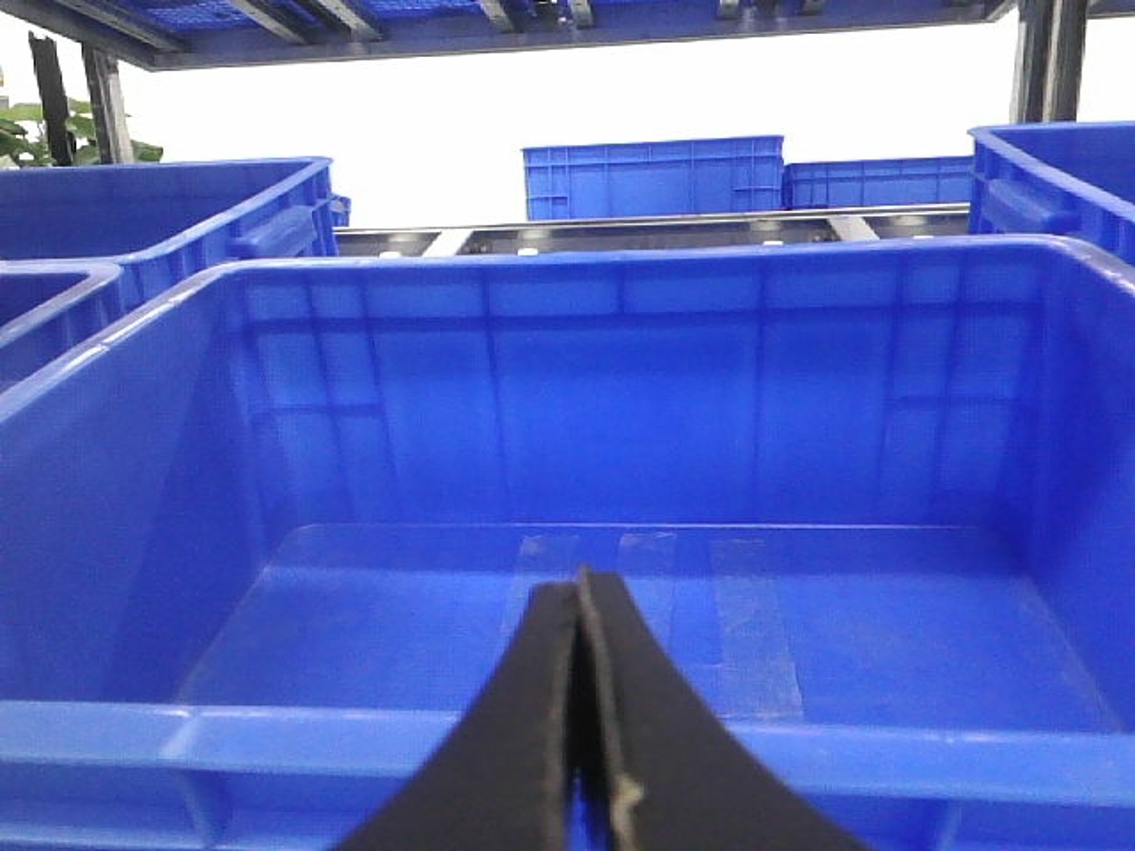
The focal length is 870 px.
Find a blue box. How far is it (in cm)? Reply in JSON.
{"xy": [924, 178], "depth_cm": 172.7}
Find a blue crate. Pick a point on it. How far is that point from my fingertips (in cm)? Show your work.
Where the fingertips would meet: pixel (584, 644), depth ≈ 11.7 cm
Blue crate: pixel (703, 176), depth ≈ 144.3 cm
Forward = object depth - fingertip depth = 144.3 - 11.7 = 132.6 cm
Right of the fingertips ≈ 23.0 cm
Down from the fingertips ≈ -41.0 cm
Distance = √(forward² + right² + down²) = √(132.6² + 23.0² + (-41.0)²) = 140.7 cm
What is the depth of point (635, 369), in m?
0.456
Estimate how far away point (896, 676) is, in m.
0.387
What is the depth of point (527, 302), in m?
0.445
